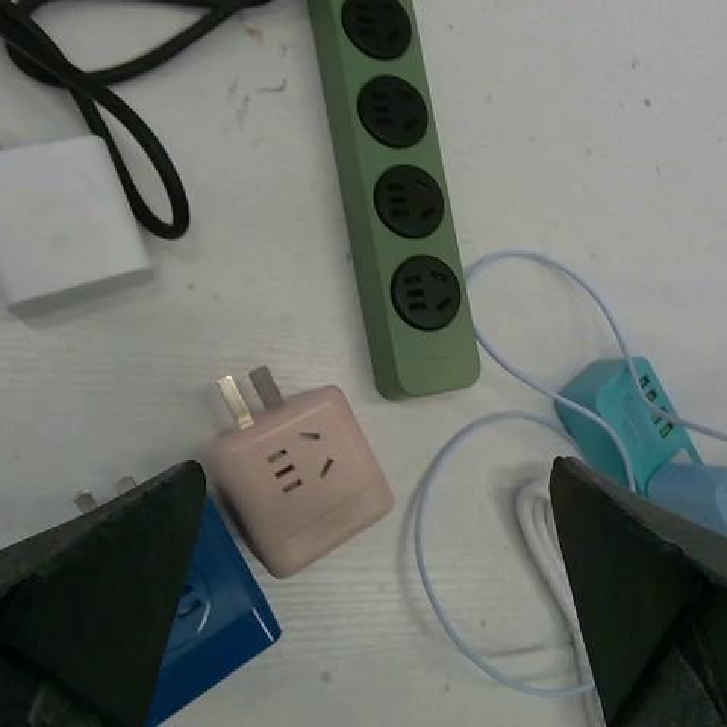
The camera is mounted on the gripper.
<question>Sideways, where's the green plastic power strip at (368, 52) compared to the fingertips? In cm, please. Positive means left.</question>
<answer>1.1</answer>
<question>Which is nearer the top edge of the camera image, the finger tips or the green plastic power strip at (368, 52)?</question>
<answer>the green plastic power strip at (368, 52)</answer>
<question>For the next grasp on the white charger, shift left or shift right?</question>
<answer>left</answer>
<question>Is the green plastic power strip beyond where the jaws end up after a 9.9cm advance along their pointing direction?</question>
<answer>yep</answer>
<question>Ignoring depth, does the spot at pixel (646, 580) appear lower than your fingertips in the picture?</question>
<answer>yep</answer>
